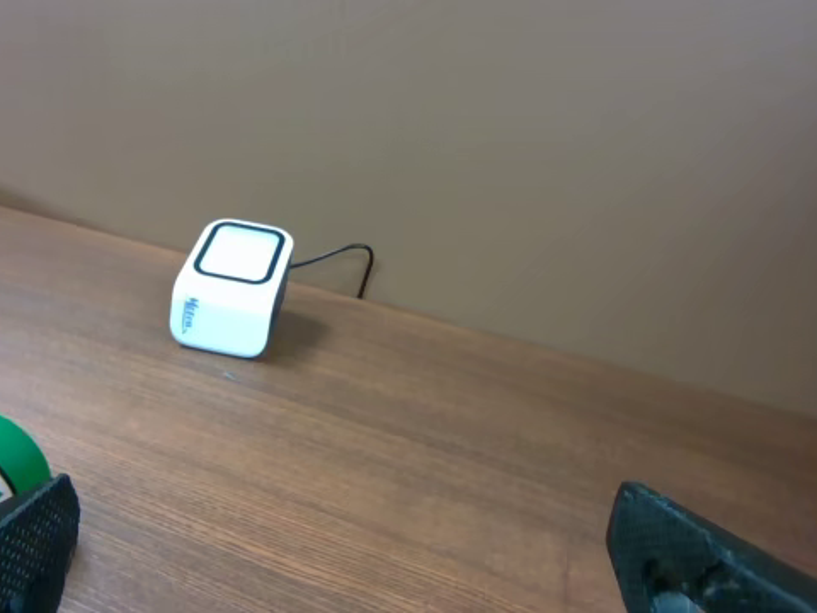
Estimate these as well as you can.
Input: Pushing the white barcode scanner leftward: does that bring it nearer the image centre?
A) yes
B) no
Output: B
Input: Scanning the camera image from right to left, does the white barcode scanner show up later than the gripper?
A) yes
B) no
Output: A
